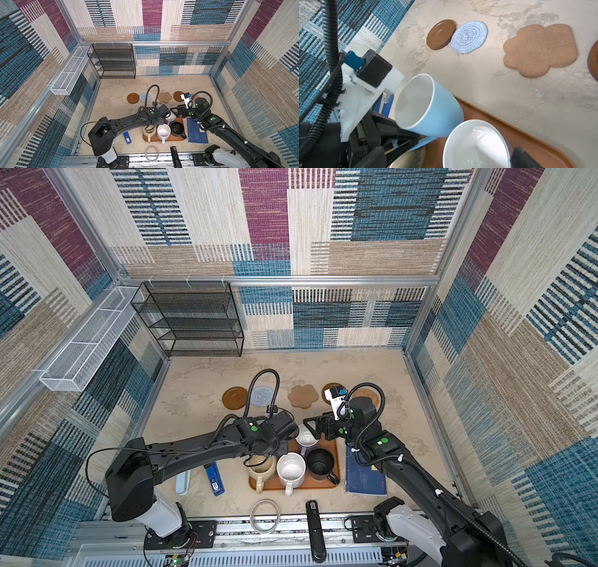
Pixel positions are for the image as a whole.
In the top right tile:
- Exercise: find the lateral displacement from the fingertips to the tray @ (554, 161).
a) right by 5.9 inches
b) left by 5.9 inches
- a
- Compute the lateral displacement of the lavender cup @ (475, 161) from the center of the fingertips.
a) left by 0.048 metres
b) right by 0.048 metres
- b
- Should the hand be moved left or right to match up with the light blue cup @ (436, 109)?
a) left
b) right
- a
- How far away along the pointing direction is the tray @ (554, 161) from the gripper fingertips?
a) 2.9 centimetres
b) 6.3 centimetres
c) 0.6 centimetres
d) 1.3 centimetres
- b
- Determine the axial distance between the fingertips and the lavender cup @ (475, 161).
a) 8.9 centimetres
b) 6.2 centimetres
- a
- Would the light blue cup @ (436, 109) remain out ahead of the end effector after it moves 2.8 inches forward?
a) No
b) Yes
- b
